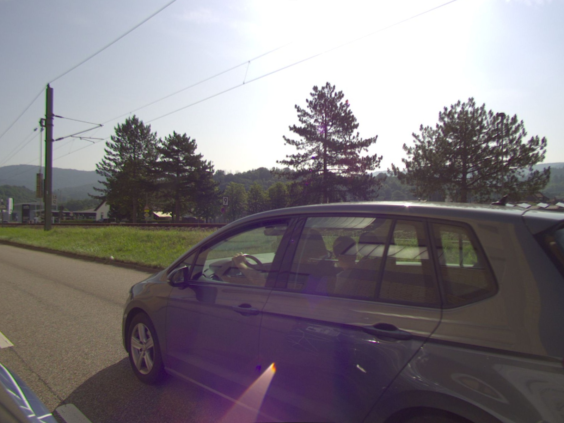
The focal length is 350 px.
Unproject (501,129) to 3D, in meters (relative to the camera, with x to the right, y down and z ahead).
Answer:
(13.64, -4.95, 21.31)

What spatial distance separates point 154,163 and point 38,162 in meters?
21.8

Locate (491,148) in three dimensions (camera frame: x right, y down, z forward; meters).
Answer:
(13.81, -4.05, 22.63)

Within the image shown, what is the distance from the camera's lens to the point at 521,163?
21.9 meters

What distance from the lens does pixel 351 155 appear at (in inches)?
1078

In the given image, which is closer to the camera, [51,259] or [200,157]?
[51,259]

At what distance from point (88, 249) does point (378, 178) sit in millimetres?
22981

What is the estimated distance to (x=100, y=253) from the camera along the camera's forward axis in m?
12.7

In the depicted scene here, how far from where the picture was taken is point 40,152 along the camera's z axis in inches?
955

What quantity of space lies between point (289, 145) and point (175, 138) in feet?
70.4

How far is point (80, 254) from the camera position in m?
13.3

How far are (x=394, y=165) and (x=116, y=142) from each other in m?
44.9

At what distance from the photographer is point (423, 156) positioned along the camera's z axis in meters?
23.1

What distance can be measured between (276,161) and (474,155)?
15.1m

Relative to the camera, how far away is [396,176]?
2273 centimetres

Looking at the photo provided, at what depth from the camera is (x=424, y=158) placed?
2044cm

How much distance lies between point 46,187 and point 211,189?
2207cm

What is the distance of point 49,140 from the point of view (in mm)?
24001

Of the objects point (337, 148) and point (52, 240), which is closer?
point (52, 240)

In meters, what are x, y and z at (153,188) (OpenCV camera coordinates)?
(-15.59, -2.76, 43.65)

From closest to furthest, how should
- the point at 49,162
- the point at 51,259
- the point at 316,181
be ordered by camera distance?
the point at 51,259
the point at 49,162
the point at 316,181

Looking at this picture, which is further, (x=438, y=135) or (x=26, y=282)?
(x=438, y=135)

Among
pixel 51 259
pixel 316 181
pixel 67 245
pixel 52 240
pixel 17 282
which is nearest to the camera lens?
pixel 17 282
